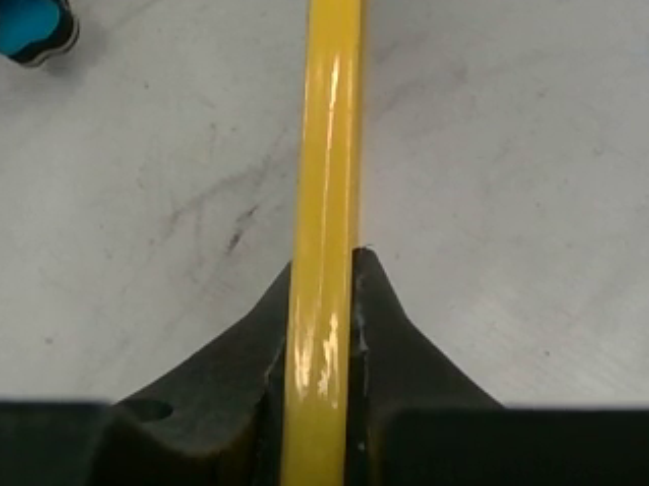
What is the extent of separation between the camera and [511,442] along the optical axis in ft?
0.109

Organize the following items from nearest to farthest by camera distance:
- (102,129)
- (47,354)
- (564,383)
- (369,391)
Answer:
(369,391)
(564,383)
(47,354)
(102,129)

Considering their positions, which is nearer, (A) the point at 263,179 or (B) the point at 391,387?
(B) the point at 391,387

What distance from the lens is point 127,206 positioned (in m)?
0.408

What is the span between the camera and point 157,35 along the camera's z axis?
43.7cm

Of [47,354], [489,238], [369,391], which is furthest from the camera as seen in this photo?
[47,354]

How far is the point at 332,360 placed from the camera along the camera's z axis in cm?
9.1

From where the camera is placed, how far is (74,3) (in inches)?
17.94

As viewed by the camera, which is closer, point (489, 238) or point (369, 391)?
point (369, 391)

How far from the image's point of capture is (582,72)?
381 millimetres

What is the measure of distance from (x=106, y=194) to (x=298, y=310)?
341 millimetres

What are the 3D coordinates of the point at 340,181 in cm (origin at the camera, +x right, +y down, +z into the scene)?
(0.2, -0.7, 9.1)

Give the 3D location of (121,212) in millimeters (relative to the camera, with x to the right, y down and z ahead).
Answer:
(-102, -16, 407)

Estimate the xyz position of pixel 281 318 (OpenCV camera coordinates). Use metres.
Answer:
(-0.005, 0.010, 0.107)

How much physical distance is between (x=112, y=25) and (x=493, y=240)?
244 mm

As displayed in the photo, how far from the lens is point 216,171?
40.4cm

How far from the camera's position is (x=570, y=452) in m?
0.033

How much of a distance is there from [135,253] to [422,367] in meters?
0.325

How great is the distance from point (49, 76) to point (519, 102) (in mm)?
256

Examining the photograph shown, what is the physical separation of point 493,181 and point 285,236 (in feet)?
0.335

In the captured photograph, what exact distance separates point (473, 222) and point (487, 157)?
1.33 inches

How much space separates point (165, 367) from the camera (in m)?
0.378

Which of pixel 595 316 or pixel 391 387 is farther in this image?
pixel 595 316
